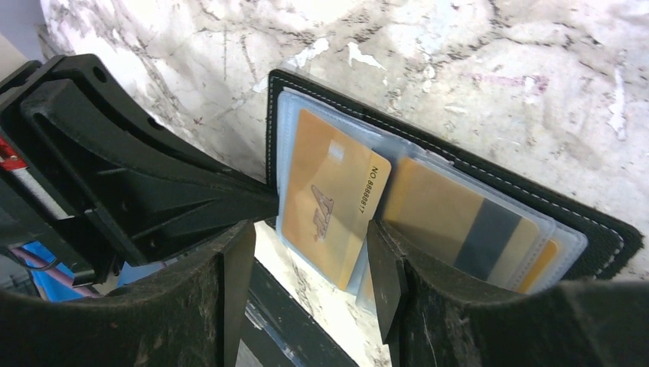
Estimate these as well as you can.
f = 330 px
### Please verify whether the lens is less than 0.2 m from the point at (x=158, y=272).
yep

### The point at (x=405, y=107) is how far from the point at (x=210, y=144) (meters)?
approx. 0.164 m

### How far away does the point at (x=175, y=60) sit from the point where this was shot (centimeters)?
approx. 24.0 cm

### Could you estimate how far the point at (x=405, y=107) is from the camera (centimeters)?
approx. 13.2 cm

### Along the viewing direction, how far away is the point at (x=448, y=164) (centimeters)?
approx. 12.3 cm

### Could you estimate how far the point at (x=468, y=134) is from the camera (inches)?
approx. 4.7 in

